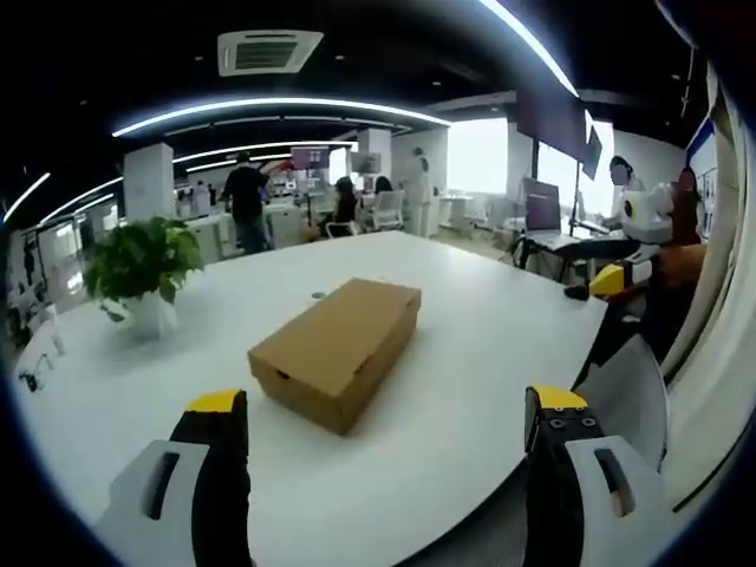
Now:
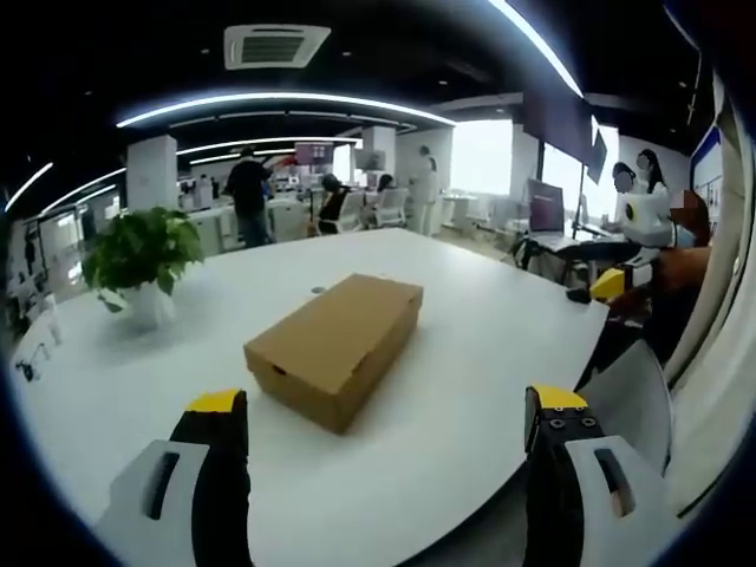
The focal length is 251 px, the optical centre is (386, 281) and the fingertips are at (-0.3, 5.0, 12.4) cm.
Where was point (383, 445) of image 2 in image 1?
[383, 448]
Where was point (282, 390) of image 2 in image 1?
[286, 394]
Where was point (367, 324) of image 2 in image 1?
[367, 327]
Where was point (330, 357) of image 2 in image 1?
[331, 360]
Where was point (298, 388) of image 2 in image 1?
[300, 390]
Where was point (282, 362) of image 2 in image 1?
[286, 366]
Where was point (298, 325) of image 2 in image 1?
[299, 330]
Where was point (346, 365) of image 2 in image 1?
[348, 367]
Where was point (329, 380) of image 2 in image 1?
[331, 383]
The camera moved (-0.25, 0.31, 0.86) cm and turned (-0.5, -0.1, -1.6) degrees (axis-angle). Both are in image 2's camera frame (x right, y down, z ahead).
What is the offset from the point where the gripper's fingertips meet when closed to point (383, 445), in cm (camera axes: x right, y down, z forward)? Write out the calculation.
Same point in image 1: (383, 448)
Lens distortion: too large to triangulate
Estimated depth ≈ 26.0 cm
Right of the camera ≈ -0.4 cm
Down from the camera ≈ 20.2 cm
Offset = (right, down, depth) - fingertips = (-0.4, 20.2, 26.0) - (-0.3, 5.0, 12.4) = (-0.1, 15.2, 13.6) cm
Between the fingers? no
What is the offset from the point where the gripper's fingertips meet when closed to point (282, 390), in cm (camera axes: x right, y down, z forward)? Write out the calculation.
Same point in image 1: (286, 394)
Lens distortion: too large to triangulate
Estimated depth ≈ 28.5 cm
Right of the camera ≈ -13.6 cm
Down from the camera ≈ 14.2 cm
Offset = (right, down, depth) - fingertips = (-13.6, 14.2, 28.5) - (-0.3, 5.0, 12.4) = (-13.3, 9.2, 16.1) cm
Between the fingers? no
